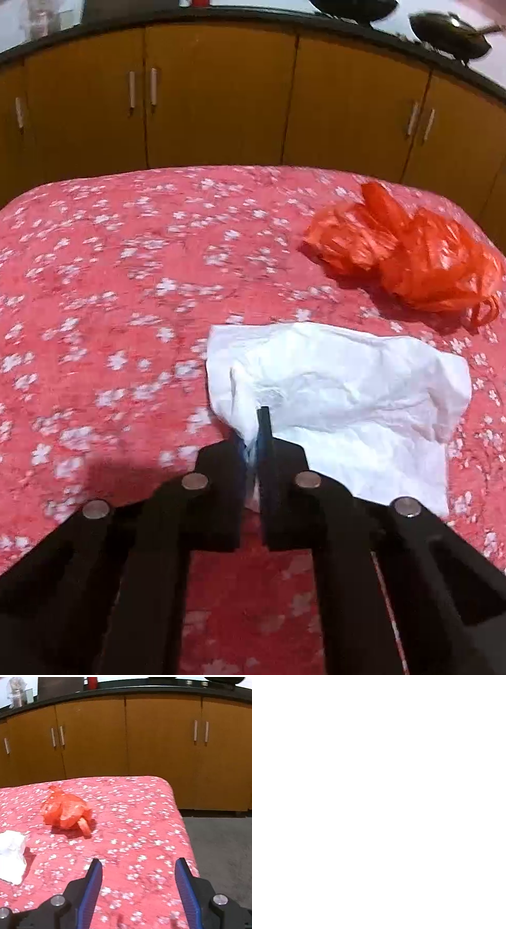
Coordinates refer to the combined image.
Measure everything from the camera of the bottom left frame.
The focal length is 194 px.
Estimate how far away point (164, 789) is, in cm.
43.6
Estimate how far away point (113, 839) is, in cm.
29.6
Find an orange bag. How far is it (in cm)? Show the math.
Position in the image: (65, 811)
Endpoints: (62, 830), (75, 795)
Size in pixels = √((75 - 62)² + (830 - 795)²) = 37 px
Real size ≈ 5.8 cm
Distance from the camera = focal length · real size / size in pixels = 194 · 5.8 / 37 = 30.4 cm
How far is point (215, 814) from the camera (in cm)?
123.5
